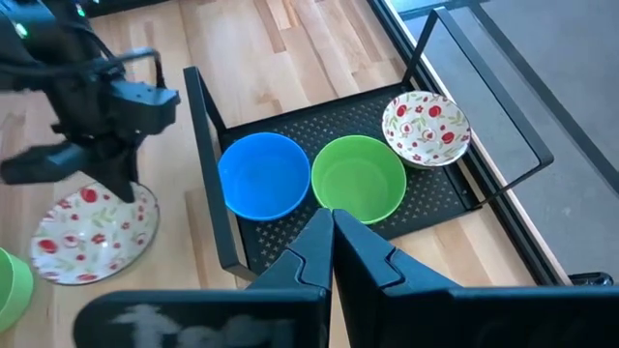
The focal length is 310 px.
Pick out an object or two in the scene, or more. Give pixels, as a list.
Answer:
- raised wire rail (499, 89)

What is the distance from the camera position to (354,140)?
42.5cm

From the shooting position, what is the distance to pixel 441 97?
444 mm

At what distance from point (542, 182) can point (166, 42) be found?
4.990ft

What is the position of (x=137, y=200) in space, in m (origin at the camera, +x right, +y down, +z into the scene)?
(-0.209, 0.034, 0.385)

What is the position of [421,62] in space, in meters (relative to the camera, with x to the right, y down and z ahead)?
(0.188, -0.184, 0.524)

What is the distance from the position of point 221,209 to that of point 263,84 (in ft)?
1.01

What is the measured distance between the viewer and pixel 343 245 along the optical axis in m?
0.09

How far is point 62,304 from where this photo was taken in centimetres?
38.8

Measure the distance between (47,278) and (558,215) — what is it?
1633mm

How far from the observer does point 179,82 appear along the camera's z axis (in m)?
0.53

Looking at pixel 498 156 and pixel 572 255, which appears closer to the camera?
pixel 572 255

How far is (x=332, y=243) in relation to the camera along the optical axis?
0.08 m

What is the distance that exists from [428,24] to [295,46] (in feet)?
0.79

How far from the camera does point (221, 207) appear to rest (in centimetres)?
28.0

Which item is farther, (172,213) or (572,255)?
(572,255)

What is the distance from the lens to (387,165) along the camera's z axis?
0.43m

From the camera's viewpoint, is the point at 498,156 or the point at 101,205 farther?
the point at 498,156
